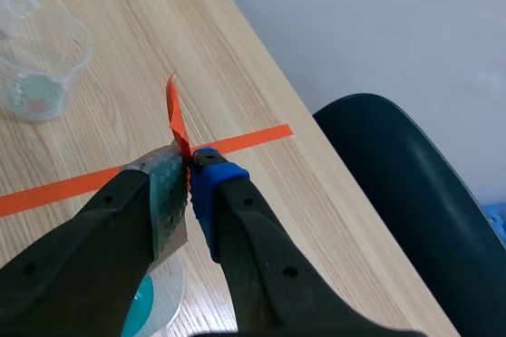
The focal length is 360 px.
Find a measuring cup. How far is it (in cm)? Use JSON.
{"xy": [39, 47], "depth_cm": 41.9}
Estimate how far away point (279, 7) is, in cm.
95.3
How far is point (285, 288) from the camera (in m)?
0.063
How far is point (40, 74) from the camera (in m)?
0.302
